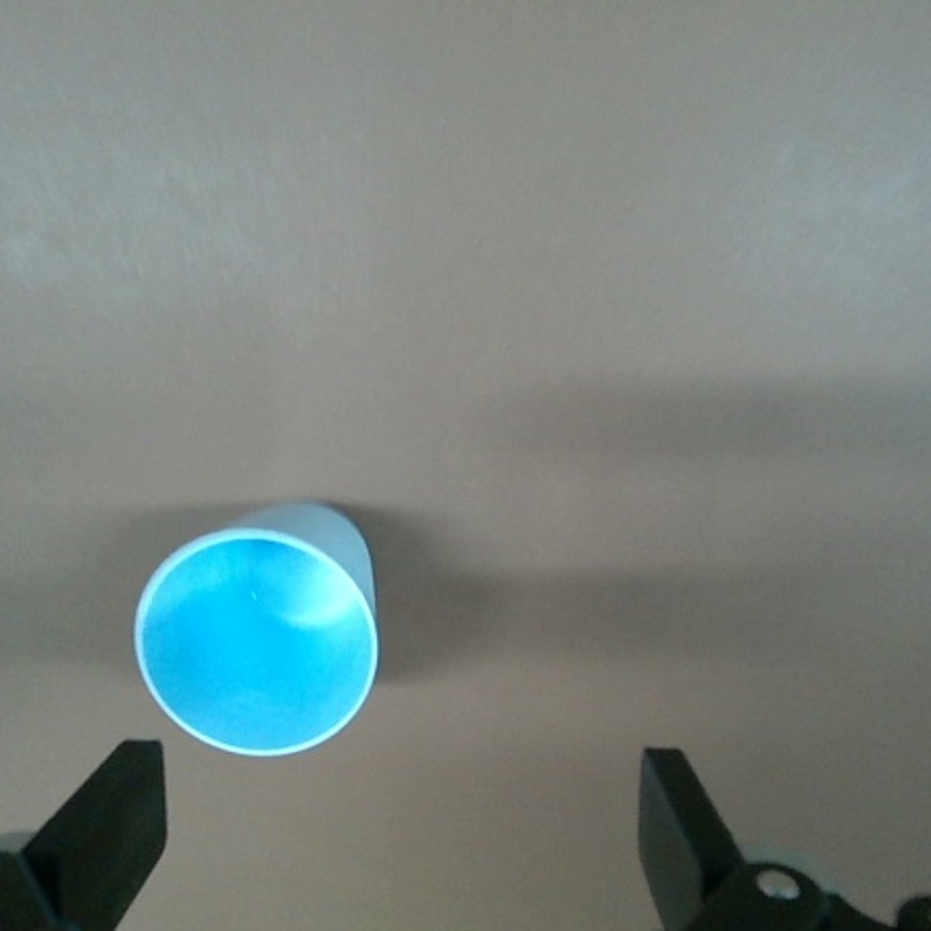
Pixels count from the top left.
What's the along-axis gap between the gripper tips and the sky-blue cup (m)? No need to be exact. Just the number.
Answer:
0.16
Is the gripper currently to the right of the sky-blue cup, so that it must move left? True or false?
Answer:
True
